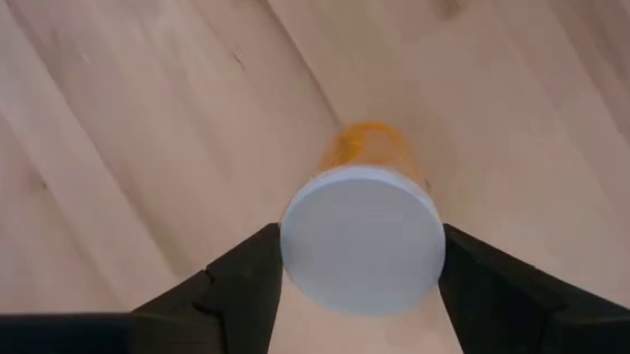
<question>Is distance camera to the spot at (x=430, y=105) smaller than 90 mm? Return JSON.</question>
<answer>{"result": false}</answer>
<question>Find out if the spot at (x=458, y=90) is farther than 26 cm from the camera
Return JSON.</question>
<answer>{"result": false}</answer>
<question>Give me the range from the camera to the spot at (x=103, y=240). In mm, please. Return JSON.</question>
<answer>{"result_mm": 235}</answer>
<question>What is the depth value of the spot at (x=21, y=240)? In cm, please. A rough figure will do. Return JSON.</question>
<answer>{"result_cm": 25}</answer>
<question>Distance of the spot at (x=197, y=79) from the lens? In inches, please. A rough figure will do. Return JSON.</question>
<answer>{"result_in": 8}</answer>
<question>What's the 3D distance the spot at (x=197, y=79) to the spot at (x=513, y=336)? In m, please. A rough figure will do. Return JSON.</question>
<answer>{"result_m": 0.20}</answer>
